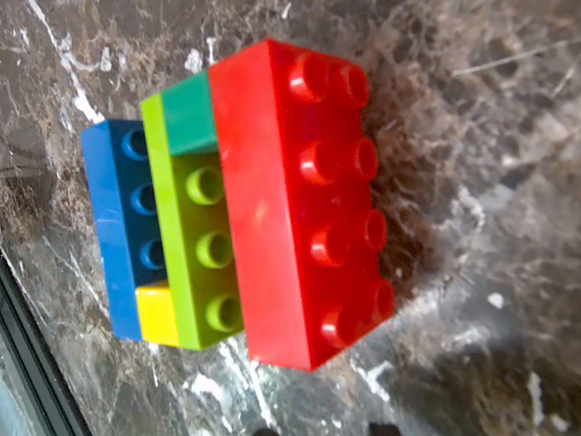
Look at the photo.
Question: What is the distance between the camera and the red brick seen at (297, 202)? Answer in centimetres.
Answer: 8.4 centimetres from the camera.

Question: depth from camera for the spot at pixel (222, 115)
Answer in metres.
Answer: The camera is 0.093 metres from the spot at pixel (222, 115).

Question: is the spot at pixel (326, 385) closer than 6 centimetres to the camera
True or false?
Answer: false

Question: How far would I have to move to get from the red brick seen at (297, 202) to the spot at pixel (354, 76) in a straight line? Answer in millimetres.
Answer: Around 32 millimetres.

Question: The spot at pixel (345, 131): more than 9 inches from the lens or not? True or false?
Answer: false

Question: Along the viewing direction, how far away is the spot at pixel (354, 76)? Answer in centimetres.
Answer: Roughly 9.4 centimetres from the viewpoint.

